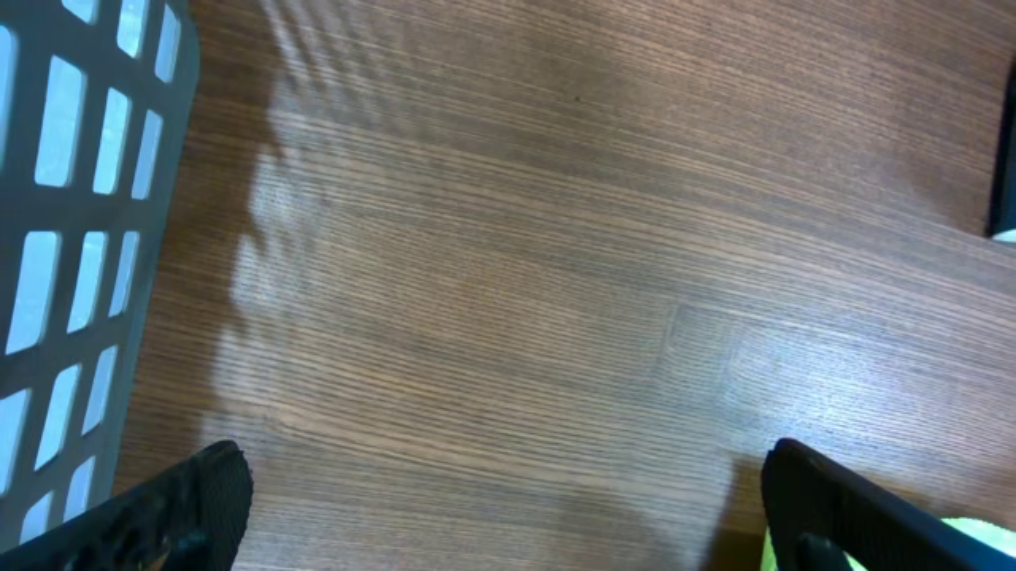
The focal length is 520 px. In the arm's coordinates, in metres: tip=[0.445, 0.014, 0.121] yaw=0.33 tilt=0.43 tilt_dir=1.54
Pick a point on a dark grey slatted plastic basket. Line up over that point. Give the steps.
Dark grey slatted plastic basket: pixel (97, 54)
Spot straight below the gripper: (458, 347)
Error right in the image ≈ -0.098 m
Error up in the image ≈ 0.092 m
Image right, in the arm's axes = (cos(yaw), sin(yaw)) = (cos(0.33), sin(0.33)) = (0.946, 0.324)
Image up, in the arm's axes = (-sin(yaw), cos(yaw)) = (-0.324, 0.946)
Move = error right * image right + error up * image up = -0.098 * (0.946, 0.324) + 0.092 * (-0.324, 0.946) = (-0.123, 0.055) m
New position = tip + move = (0.445, 0.014) + (-0.123, 0.055) = (0.322, 0.069) m
Length of the move = sqrt((-0.123)^2 + 0.055^2) = 0.135 m
Lined up to begin with (within 0.02 m)? 0.135 >= 0.02, so no
